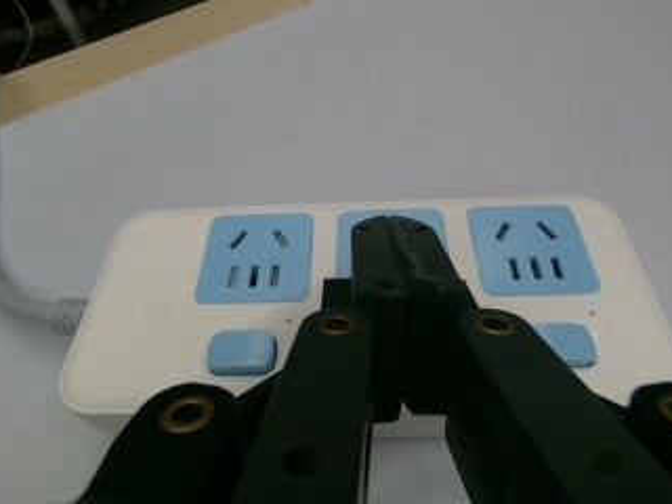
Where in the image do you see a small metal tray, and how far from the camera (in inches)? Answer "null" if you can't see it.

null

Compared with the spot at [647, 290], is the spot at [402, 78] closer to the camera?

no

Depth check: is the power strip seen at [154, 316] in front of the spot at [13, 368] from the camera's point of view? Answer "null" if you can't see it.

yes

Out of the spot at [40, 164] and the spot at [517, 345], which one is the farther away?

the spot at [40, 164]

